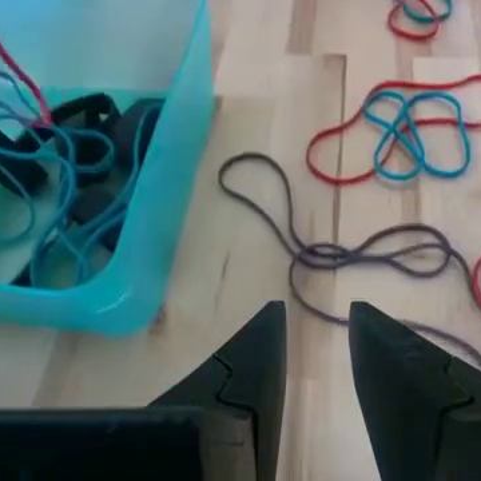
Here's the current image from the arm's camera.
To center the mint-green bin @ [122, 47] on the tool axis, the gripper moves 108 millimeters left and 80 millimeters up.
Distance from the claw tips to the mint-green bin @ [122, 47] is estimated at 237 millimeters.
